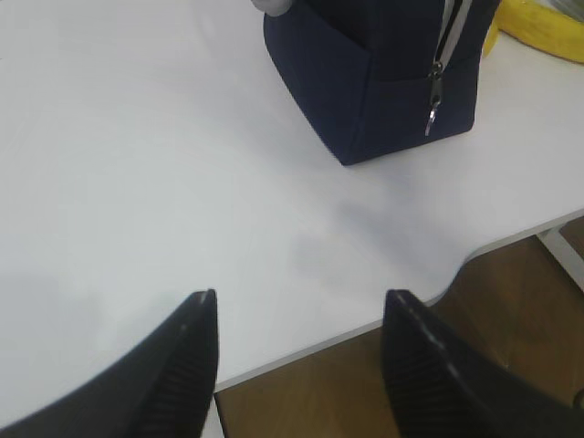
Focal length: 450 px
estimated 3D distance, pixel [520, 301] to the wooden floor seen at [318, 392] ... 61.8 centimetres.
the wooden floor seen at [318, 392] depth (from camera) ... 105.7 centimetres.
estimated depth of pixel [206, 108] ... 47.5 centimetres.
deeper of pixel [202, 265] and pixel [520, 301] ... Pixel [520, 301].
